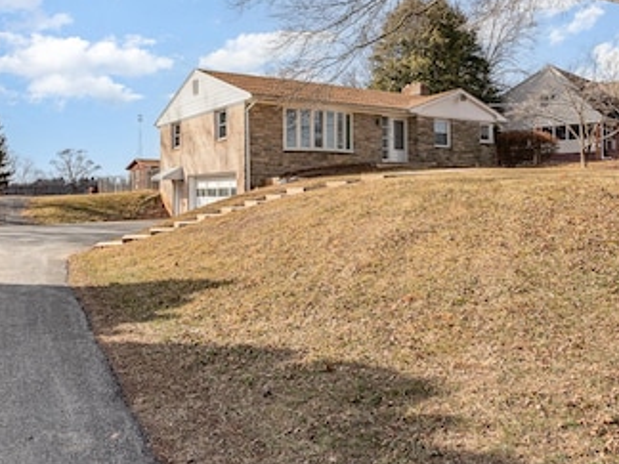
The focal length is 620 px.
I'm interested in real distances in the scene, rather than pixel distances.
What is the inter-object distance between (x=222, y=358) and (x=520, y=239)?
4.02 m

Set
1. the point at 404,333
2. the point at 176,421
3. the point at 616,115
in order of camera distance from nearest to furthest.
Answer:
the point at 176,421
the point at 404,333
the point at 616,115

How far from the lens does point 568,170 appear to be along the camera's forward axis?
41.7ft

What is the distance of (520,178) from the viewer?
38.2ft

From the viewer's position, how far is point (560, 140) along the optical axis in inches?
1279

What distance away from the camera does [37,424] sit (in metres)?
4.78

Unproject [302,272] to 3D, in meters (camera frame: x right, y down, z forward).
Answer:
(-0.09, 0.55, 8.79)

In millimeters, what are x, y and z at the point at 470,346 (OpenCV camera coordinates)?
(1415, 995, 5524)

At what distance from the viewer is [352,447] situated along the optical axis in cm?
410

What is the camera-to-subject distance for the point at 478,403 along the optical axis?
4.46 metres

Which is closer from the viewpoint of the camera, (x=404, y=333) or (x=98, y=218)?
(x=404, y=333)

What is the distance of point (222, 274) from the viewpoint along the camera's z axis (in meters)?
9.85

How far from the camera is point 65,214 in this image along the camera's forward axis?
29362mm

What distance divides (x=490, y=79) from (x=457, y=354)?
34.3 m

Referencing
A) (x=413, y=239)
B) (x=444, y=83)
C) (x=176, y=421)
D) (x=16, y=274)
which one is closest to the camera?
(x=176, y=421)

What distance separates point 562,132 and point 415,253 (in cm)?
2823

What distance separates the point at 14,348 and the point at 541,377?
17.8 ft

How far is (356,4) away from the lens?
37.5 ft

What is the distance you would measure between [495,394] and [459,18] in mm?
12001

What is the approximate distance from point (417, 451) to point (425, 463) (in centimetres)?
14

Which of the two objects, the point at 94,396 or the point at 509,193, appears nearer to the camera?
the point at 94,396

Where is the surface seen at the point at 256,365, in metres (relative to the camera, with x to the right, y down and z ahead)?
(-0.49, 1.24, 5.89)
